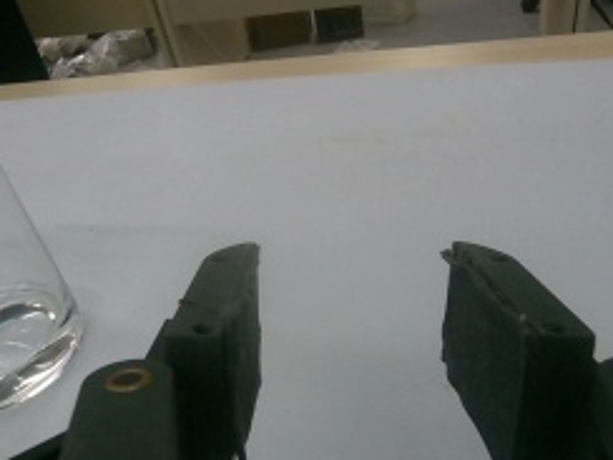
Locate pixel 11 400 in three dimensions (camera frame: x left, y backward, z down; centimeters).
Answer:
(11.5, -20.9, 6.7)

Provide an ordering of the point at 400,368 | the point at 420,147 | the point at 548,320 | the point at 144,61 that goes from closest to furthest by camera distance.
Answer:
1. the point at 548,320
2. the point at 400,368
3. the point at 420,147
4. the point at 144,61

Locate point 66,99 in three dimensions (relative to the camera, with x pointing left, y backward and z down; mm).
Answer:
(200, -456, -108)

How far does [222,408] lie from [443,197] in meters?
0.213

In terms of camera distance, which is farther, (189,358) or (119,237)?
(119,237)

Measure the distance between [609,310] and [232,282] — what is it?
0.169 m

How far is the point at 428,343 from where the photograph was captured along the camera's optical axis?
20.3 cm

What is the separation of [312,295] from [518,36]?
211.7 centimetres

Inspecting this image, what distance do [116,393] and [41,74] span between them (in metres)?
1.670

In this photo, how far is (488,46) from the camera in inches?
17.25

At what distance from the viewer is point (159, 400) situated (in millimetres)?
64

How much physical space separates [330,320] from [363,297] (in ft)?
0.057

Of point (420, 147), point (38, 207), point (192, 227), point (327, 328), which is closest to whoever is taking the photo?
point (327, 328)

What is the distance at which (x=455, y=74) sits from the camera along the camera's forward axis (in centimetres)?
36.2

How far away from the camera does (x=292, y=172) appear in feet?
1.011

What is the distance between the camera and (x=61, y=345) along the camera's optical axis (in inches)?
8.65

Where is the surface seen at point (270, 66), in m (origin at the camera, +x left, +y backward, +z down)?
(0.032, -0.480, -0.142)

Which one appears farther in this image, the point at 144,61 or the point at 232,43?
the point at 144,61

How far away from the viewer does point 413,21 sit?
233.9 cm

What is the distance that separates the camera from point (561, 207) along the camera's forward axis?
0.249 metres

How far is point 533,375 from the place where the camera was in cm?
7.1

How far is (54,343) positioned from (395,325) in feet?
0.447
